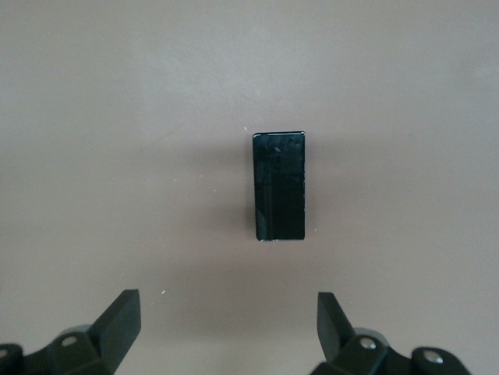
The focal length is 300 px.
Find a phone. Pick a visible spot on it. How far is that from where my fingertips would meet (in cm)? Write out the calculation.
Where the fingertips would meet: at (231, 298), depth ≈ 16.4 cm
Phone: at (279, 185), depth ≈ 42.7 cm
Forward = object depth - fingertip depth = 42.7 - 16.4 = 26.3 cm
Right of the fingertips ≈ 5.0 cm
Down from the fingertips ≈ -6.4 cm
Distance = sqrt(forward^2 + right^2 + down^2) = sqrt(26.3^2 + 5.0^2 + (-6.4)^2) = 27.5 cm
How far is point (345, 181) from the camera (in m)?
0.44
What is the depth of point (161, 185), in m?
0.43
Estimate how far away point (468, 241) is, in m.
0.46
